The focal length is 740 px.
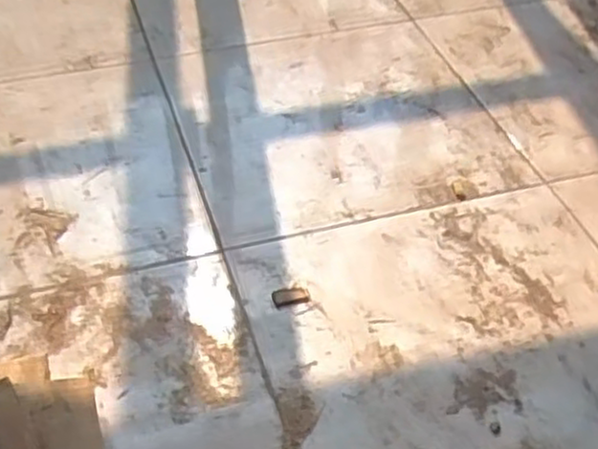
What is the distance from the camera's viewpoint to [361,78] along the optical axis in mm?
1061

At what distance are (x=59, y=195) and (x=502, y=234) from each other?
507mm

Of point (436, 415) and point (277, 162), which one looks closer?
point (436, 415)

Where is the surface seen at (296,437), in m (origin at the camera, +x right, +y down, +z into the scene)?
(-0.002, 0.189, 0.639)

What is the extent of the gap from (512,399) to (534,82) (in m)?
0.537

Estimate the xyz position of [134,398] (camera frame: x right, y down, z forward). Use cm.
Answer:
(-15.1, 16.1, 66.5)

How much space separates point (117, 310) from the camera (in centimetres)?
74.0

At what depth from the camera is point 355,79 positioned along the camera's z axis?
1.058 m

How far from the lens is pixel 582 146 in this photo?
962mm

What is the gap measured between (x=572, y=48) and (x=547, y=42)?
3.6cm

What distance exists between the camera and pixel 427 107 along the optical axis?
101.0 centimetres

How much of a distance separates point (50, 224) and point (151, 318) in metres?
0.184

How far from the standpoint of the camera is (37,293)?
2.479 feet

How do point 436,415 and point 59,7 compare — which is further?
point 59,7

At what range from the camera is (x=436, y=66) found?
1082 millimetres

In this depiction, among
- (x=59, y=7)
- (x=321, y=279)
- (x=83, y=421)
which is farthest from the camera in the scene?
(x=59, y=7)

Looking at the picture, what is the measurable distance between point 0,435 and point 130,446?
11.8 cm

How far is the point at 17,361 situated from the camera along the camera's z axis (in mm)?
679

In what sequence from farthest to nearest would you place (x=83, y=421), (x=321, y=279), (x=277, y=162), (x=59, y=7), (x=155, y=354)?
1. (x=59, y=7)
2. (x=277, y=162)
3. (x=321, y=279)
4. (x=155, y=354)
5. (x=83, y=421)

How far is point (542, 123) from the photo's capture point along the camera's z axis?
992 mm

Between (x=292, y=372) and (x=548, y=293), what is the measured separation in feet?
0.939

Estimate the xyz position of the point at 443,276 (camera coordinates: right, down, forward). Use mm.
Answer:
(153, 57, 786)

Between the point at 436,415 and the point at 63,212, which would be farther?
the point at 63,212
